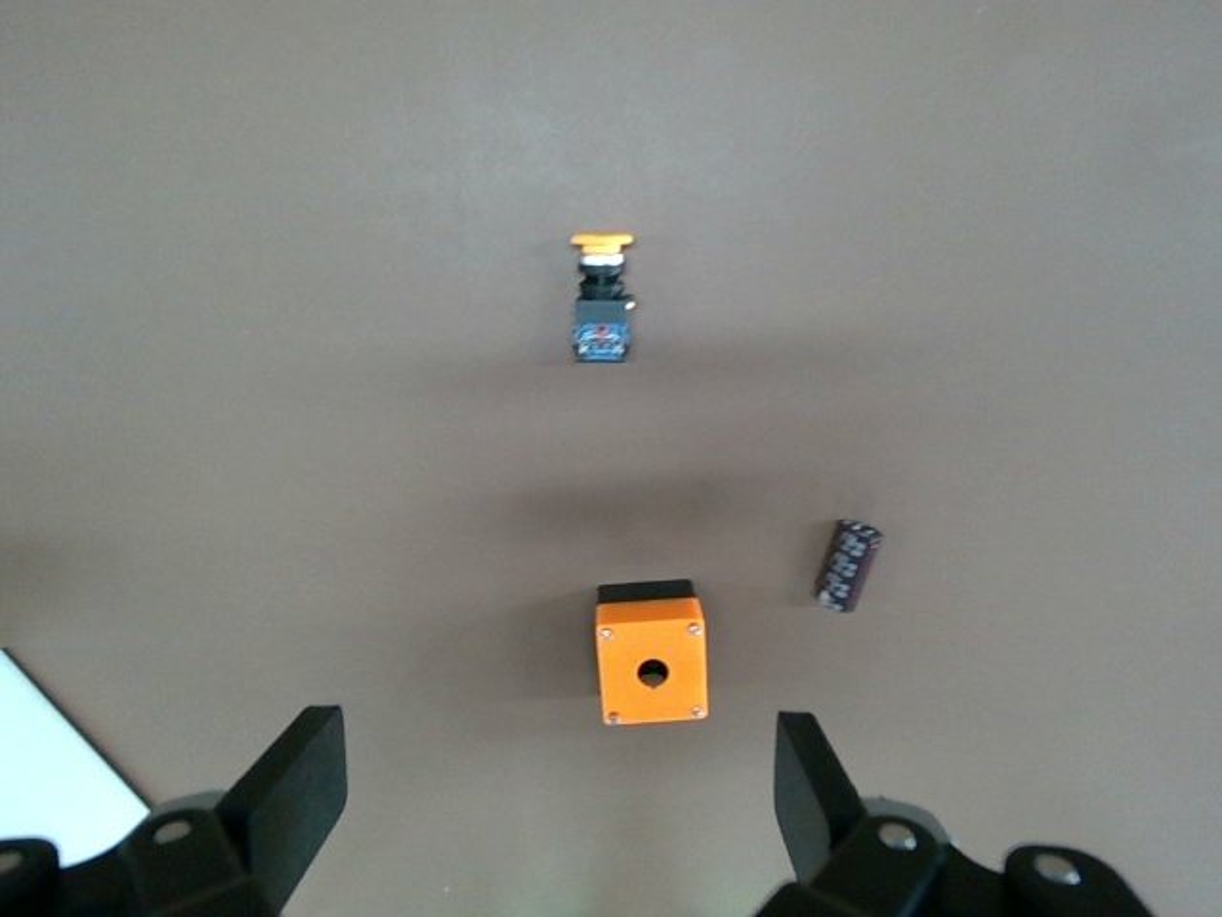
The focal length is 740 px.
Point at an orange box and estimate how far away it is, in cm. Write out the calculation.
Location: (652, 621)
Endpoints: (647, 584), (655, 721)
Apparent size = sqrt((655 - 647)**2 + (721 - 584)**2) = 137 px
Actual size ~ 9.6 cm
Depth = focal length * actual size / apparent size = 740 * 9.6 / 137 = 51.9 cm
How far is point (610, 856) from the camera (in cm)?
62.5
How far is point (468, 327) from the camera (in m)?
0.496
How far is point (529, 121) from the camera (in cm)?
46.1
